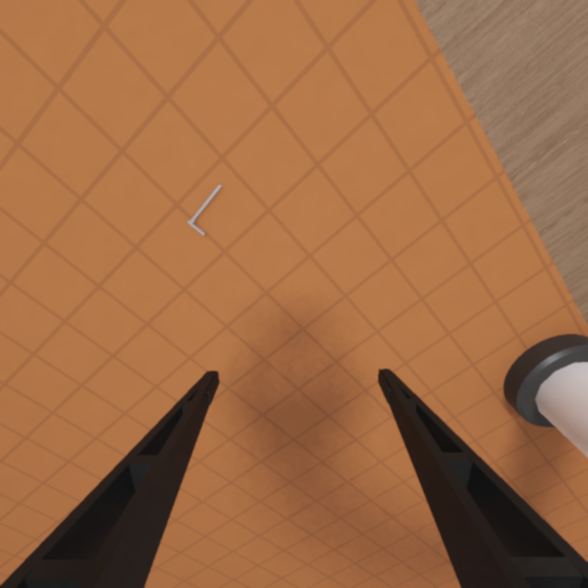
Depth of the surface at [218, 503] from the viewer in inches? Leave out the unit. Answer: 12.8
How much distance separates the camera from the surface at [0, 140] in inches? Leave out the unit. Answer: 7.2
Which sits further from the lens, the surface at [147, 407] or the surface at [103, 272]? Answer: surface at [147, 407]
